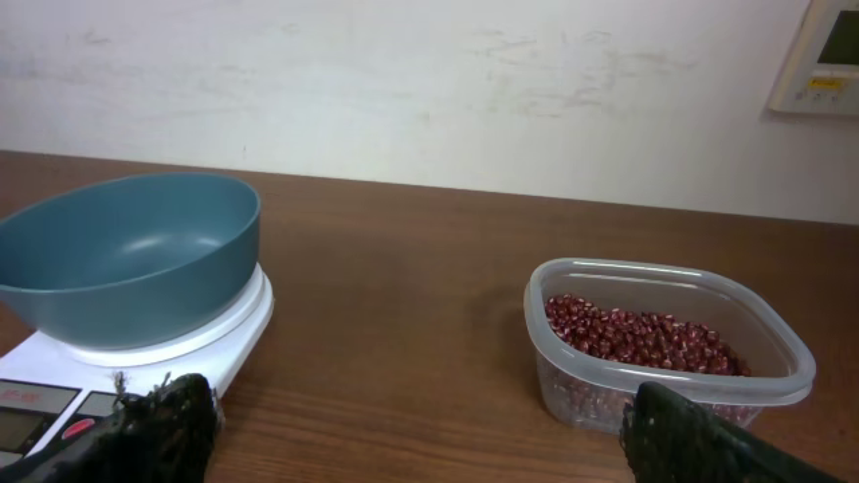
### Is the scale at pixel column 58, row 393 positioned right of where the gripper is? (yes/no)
no

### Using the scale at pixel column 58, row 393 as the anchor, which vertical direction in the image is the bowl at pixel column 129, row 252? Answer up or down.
up

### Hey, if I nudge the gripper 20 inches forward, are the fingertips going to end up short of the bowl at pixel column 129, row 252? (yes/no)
no

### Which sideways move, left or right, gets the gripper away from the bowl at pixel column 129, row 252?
right

